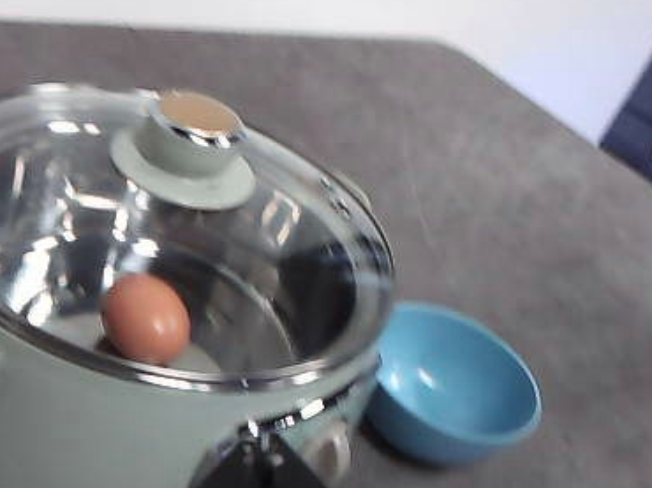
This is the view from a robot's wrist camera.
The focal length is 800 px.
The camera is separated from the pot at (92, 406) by 31.4 cm.
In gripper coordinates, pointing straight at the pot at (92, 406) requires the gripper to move down.
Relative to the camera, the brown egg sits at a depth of 41.3 cm.
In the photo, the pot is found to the left of the gripper.
